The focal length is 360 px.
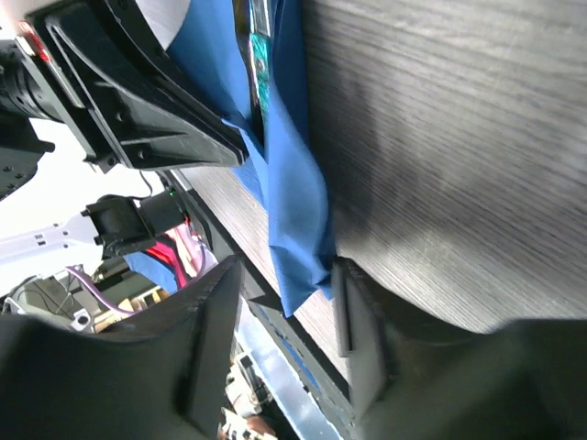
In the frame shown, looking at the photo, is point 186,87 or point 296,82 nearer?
point 296,82

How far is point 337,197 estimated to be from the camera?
0.175 m

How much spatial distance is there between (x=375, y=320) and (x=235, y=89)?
6.84 inches

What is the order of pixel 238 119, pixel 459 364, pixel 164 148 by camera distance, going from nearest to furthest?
1. pixel 459 364
2. pixel 238 119
3. pixel 164 148

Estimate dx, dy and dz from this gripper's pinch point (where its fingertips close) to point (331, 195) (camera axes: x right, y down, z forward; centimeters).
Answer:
(2.1, -3.0, 3.0)

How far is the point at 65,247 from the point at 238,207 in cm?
28.4

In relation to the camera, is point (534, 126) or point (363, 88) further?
point (363, 88)

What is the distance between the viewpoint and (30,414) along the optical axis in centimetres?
3.7

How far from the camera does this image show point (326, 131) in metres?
0.156

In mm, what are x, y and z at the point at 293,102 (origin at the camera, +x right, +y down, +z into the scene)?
(0, -49, 150)

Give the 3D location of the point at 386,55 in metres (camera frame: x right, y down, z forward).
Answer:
(0.028, -0.051, 0.110)

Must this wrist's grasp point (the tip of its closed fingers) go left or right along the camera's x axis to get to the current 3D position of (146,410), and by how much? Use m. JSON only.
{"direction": "left", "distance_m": 0.023}

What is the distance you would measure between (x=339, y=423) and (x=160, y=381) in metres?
0.386

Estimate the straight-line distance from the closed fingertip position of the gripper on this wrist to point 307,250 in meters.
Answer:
0.017

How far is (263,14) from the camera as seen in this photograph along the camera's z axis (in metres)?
0.141

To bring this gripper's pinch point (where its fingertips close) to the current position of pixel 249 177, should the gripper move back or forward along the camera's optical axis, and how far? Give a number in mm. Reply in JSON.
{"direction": "forward", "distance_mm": 100}

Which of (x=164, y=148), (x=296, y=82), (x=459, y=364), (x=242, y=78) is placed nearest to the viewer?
(x=459, y=364)

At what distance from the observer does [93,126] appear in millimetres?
235

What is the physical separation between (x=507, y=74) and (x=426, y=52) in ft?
0.078

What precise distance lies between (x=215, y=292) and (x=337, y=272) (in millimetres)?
60

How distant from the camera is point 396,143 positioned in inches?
4.89

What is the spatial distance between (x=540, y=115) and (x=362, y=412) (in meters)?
0.085

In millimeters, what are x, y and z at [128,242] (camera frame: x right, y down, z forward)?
(-244, 34, 526)

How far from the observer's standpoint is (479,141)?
0.097m

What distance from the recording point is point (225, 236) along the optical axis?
48.4 centimetres

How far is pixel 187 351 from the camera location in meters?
0.077

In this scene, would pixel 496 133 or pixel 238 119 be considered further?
pixel 238 119
